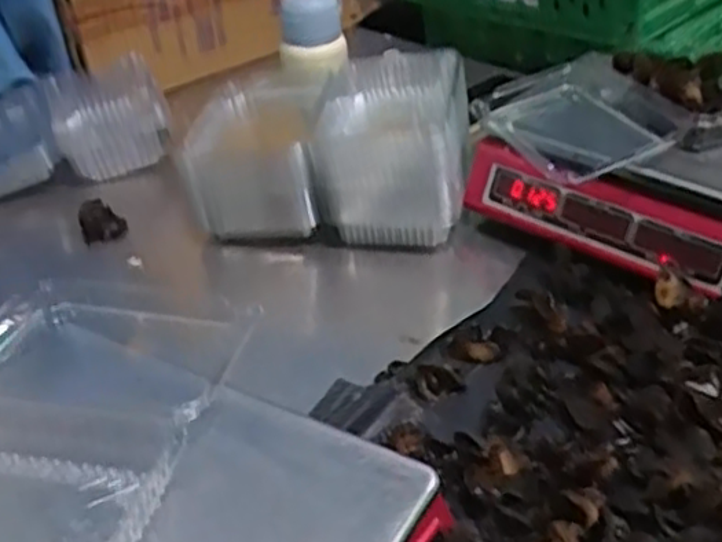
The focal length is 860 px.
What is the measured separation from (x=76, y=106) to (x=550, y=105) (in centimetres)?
62.2

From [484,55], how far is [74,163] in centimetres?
56.7

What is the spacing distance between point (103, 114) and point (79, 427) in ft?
2.074

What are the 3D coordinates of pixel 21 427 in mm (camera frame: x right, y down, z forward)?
(-210, 96, 538)

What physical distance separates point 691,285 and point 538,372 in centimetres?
17.2

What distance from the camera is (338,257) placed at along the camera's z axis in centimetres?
85.5

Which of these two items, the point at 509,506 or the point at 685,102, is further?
the point at 685,102

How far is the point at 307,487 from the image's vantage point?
0.496m

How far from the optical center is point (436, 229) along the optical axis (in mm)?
826

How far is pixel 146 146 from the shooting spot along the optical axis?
1.009 m

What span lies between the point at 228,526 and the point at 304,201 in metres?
0.414

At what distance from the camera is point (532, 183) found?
2.697 ft

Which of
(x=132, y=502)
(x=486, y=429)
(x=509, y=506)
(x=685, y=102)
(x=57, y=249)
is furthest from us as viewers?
(x=57, y=249)

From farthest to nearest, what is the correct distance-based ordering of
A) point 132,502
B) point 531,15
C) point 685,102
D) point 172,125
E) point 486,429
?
point 531,15
point 172,125
point 685,102
point 486,429
point 132,502

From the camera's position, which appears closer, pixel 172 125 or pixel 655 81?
pixel 655 81

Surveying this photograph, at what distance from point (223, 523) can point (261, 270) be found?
0.389 metres

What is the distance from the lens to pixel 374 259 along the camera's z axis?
0.857 meters

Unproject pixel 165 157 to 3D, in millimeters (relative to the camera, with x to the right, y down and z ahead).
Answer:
(-227, -132, 1008)

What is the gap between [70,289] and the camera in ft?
2.030

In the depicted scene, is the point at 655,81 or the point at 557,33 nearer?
the point at 655,81

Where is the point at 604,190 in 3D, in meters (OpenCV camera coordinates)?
(0.220, -0.073, 0.767)

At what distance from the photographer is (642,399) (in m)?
0.602

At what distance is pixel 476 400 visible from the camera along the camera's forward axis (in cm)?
68.2
